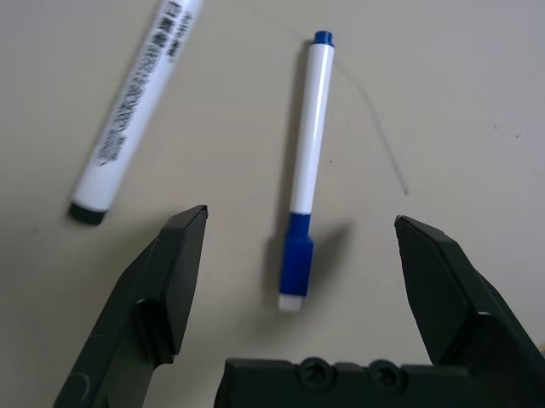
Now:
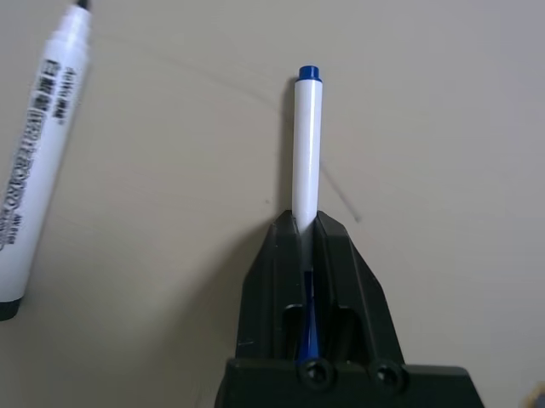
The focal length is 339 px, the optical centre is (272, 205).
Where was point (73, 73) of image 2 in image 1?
[190, 17]
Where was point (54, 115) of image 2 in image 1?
[168, 53]
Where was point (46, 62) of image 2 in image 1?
[170, 4]
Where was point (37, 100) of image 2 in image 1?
[157, 37]
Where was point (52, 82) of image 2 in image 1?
[172, 23]
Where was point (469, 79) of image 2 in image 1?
[528, 86]
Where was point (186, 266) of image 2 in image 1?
[253, 206]
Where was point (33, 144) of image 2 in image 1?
[147, 76]
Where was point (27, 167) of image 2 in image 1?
[139, 95]
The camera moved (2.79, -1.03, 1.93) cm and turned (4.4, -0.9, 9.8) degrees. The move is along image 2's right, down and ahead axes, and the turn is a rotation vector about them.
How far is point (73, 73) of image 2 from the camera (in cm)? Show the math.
Match in image 1: (190, 17)
Lens distortion: small
Corrected for the turn = (190, 17) rotated by (-4.4, 0.9, -9.8) degrees = (171, 66)
Shift in x = 171 - 73 = 98 px
Pixels from centre = 171 - 272 = -101 px
Depth = (focal length * move right - pixels from centre * move ahead) / shift = (339 * 2.79 - (-101) * 1.93) / 98 = (945.81 - (-194.93)) / 98 = 1140.74 / 98 = 11.6 cm
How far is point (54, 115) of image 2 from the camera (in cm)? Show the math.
Match in image 1: (168, 53)
Lens distortion: small
Corrected for the turn = (168, 53) rotated by (-4.4, 0.9, -9.8) degrees = (155, 102)
Shift in x = 155 - 54 = 101 px
Pixels from centre = 155 - 272 = -117 px
Depth = (focal length * move right - pixels from centre * move ahead) / shift = (339 * 2.79 - (-117) * 1.93) / 101 = (945.81 - (-225.81)) / 101 = 1171.62 / 101 = 11.6 cm
